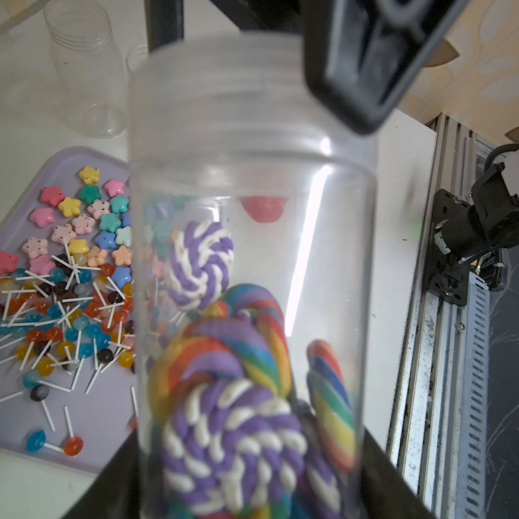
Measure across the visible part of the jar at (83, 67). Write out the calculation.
Real span ≈ 7.2 cm
Edge pixels: (58, 76), (120, 56)
Apparent span = √((120 - 58)² + (76 - 56)²) = 65 px
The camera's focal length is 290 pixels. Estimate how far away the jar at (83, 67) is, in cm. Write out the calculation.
Distance = focal length · real span / apparent span = 290 · 7.2 / 65 = 32.1 cm
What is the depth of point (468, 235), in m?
0.418
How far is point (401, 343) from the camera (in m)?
0.398
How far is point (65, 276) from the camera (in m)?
0.315
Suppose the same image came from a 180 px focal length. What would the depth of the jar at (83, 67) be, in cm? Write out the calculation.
Distance = focal length · real span / apparent span = 180 · 7.2 / 65 = 19.9 cm
